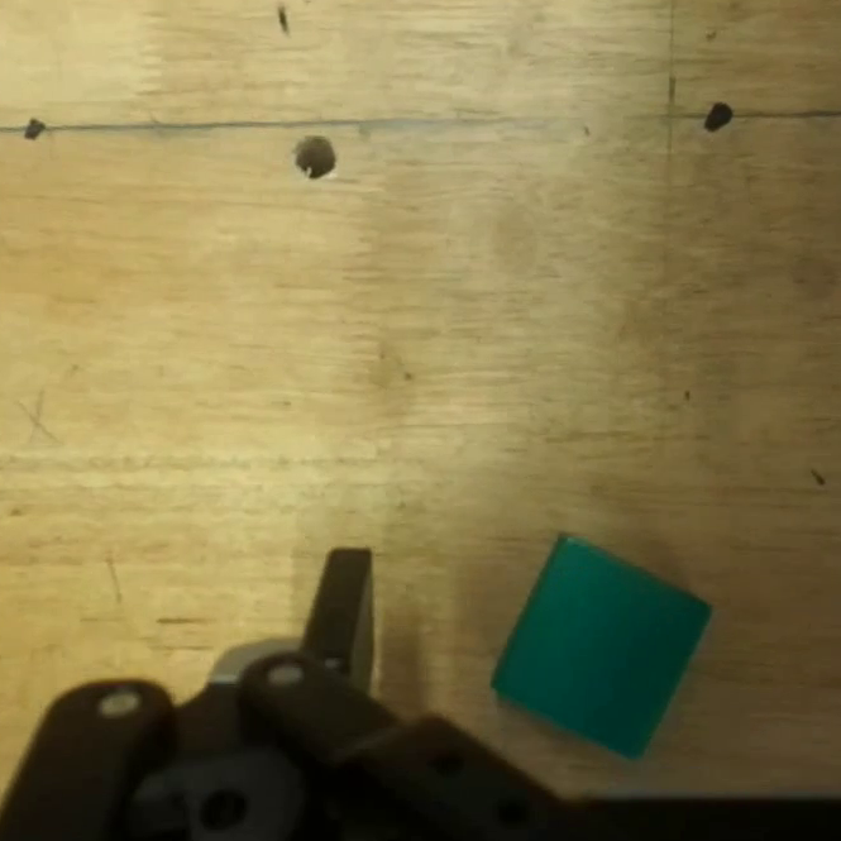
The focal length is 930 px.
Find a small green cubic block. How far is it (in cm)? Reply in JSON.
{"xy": [602, 648], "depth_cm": 17.8}
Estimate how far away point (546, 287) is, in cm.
20.7
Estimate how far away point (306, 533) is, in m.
0.211
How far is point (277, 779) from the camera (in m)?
0.112
